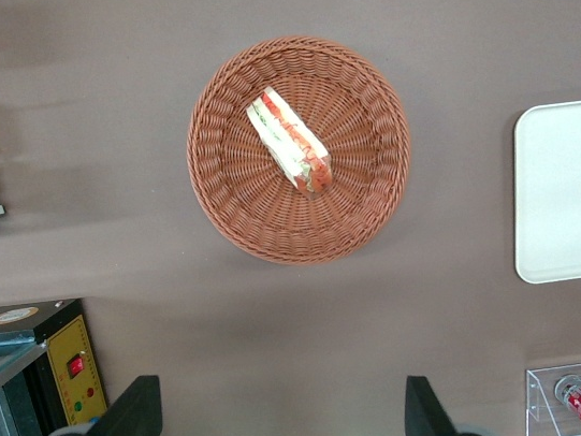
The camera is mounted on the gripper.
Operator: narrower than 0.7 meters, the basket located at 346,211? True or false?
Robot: True
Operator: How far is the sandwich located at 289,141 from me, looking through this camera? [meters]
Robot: 0.497 meters
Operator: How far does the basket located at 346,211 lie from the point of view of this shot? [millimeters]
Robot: 604 millimeters
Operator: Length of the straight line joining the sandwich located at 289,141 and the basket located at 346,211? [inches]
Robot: 5.9 inches
